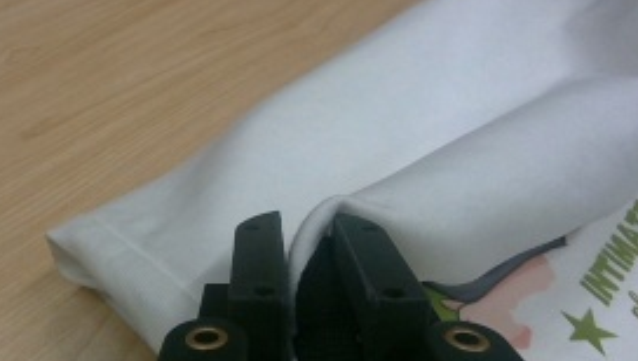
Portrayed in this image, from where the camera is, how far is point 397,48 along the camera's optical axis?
0.771 feet

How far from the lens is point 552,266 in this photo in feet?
0.655

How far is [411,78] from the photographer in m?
0.221

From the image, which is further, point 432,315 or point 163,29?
point 163,29

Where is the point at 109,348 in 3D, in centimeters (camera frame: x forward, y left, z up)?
(15.1, 6.6, -5.3)

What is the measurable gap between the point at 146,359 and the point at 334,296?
0.088m

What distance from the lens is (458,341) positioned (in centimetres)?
7.2

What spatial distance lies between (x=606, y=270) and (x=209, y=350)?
0.183 m

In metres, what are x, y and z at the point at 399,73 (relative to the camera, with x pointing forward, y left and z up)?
(0.220, -0.033, 0.044)

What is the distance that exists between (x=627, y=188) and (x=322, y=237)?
0.428ft

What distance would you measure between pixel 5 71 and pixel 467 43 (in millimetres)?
227

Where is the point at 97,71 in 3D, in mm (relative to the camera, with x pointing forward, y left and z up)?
(252, 113, 56)

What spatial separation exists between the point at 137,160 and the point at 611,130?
176 millimetres

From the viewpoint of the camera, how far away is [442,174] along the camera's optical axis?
14.8 cm

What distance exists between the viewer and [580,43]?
245 millimetres

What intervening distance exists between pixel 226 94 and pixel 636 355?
7.69 inches

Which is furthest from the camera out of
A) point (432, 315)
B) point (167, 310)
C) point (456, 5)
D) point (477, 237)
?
point (456, 5)

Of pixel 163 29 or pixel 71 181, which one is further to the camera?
pixel 163 29

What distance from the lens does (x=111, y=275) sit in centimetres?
13.4

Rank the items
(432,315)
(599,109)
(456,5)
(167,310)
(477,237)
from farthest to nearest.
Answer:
(456,5), (599,109), (477,237), (167,310), (432,315)

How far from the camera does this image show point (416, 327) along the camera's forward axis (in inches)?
2.92

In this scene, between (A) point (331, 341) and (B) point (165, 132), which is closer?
(A) point (331, 341)

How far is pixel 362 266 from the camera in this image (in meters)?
0.084
